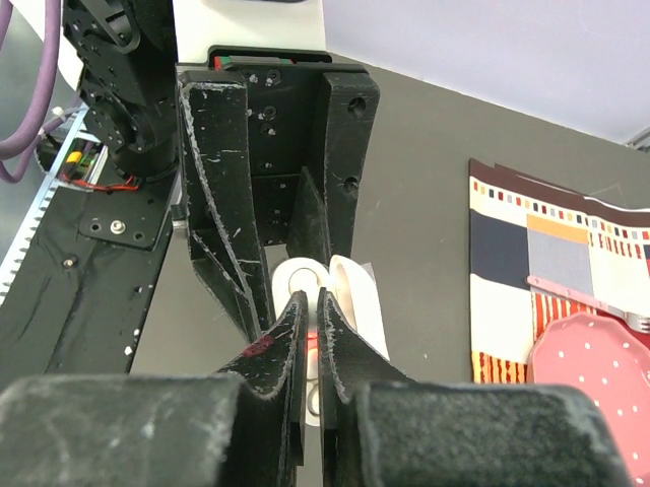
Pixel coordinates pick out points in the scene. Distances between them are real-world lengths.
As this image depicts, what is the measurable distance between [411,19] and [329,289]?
549mm

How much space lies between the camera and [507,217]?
53.3cm

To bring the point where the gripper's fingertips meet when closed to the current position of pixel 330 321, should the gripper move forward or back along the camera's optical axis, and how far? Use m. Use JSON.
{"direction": "back", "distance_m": 0.038}

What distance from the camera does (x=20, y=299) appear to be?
1.119 feet

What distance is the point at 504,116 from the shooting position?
2.012ft

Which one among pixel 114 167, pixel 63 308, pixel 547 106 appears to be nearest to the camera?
pixel 63 308

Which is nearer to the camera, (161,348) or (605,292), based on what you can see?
(161,348)

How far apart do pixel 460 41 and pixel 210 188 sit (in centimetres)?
57.8

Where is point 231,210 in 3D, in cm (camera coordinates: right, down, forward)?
(-3.5, -1.4, 14.9)

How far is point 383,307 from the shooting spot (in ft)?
1.43

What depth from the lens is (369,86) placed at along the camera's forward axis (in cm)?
15.0

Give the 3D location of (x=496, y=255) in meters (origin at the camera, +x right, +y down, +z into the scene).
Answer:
(0.217, 0.011, 0.501)

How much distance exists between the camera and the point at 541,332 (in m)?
0.47

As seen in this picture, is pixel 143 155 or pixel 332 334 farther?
pixel 143 155

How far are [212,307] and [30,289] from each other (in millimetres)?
157

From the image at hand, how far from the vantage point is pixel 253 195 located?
0.608 ft

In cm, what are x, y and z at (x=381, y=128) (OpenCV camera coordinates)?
(7.6, -16.0, 53.7)

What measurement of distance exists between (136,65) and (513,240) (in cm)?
47.0

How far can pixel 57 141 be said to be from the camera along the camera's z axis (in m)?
0.41

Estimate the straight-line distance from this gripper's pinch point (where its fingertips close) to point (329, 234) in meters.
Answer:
0.03

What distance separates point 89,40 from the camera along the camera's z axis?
0.772ft

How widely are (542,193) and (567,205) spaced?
0.04 meters

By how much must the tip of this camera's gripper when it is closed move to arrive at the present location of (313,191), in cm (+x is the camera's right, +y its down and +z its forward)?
(-0.1, -4.4, 2.2)

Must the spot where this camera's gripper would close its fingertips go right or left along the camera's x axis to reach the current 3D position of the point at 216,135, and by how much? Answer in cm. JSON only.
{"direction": "left", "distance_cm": 3.4}

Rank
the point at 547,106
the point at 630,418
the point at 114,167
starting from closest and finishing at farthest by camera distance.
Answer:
the point at 114,167 → the point at 630,418 → the point at 547,106

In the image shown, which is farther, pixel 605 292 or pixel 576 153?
pixel 576 153

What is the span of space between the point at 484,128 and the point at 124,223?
0.50 m
